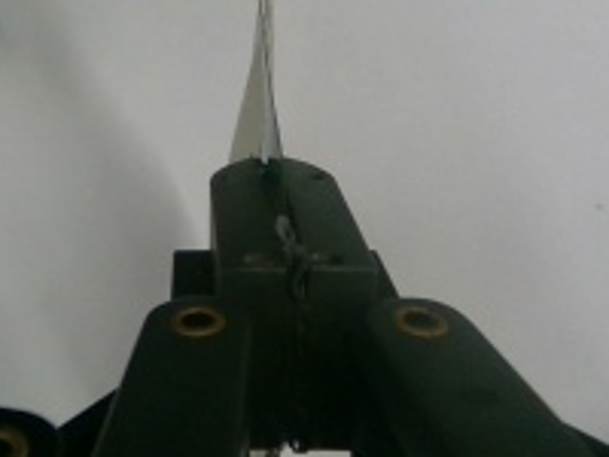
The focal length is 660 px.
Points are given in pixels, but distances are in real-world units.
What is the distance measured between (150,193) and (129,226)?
0.020 metres

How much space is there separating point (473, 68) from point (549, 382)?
164mm

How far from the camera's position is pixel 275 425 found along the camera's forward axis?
0.282ft

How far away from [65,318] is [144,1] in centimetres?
17.8

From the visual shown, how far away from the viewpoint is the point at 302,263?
0.288ft

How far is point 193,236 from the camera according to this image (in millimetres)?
317

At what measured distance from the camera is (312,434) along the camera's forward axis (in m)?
0.087

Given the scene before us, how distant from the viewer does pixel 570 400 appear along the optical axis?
0.325 m

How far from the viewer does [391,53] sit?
36.5cm

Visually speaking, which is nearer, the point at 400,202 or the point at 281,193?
the point at 281,193

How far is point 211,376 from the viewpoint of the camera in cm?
6.5

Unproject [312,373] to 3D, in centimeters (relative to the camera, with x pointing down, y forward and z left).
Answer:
(1.8, 8.6, -0.1)

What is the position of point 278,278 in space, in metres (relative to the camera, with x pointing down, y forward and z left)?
(0.006, 0.086, 0.004)

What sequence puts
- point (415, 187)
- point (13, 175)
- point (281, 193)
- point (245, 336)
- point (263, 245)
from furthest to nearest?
point (415, 187) > point (13, 175) > point (281, 193) > point (263, 245) > point (245, 336)

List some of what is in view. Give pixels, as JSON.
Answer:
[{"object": "bag", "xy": [263, 99]}]

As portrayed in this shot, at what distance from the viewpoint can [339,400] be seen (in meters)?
0.087

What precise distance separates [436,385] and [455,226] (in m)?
0.281
